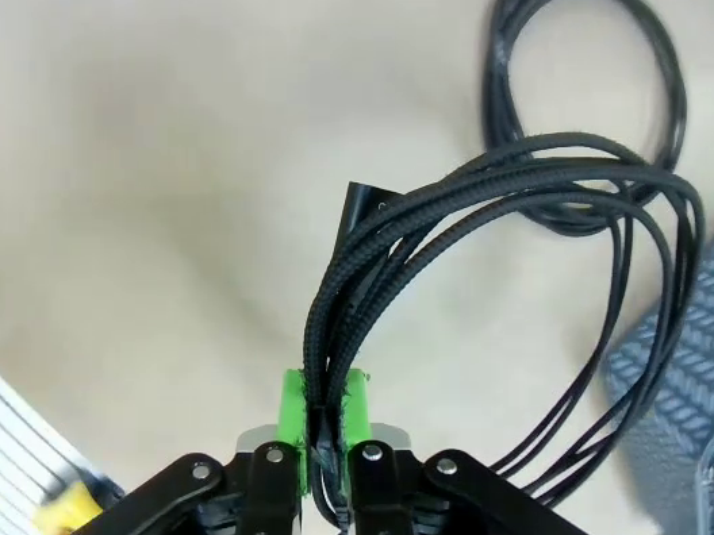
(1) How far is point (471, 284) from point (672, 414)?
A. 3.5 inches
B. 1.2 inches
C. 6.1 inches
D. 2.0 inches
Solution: C.
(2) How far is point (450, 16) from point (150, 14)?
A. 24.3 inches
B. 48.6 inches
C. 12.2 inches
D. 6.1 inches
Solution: D.
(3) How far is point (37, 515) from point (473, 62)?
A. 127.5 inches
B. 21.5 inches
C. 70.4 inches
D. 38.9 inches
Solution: B.
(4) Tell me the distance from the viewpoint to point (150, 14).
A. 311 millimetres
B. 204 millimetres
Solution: B.
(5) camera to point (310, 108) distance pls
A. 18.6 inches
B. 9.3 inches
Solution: B.
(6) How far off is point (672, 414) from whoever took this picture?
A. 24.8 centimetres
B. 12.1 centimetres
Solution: A.
